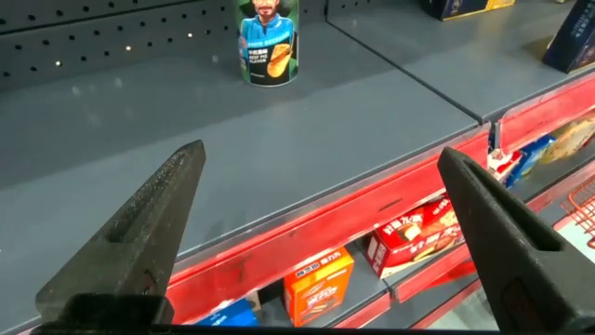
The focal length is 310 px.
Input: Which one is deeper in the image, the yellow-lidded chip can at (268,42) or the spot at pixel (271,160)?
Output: the yellow-lidded chip can at (268,42)
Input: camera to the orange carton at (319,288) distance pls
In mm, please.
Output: approximately 434 mm
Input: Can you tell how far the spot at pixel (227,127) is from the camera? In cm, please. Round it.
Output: approximately 29 cm
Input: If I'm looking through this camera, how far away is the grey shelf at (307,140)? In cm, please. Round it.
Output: approximately 28 cm
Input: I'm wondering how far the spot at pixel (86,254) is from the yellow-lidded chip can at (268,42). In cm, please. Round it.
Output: approximately 28 cm
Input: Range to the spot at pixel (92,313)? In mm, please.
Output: approximately 64 mm
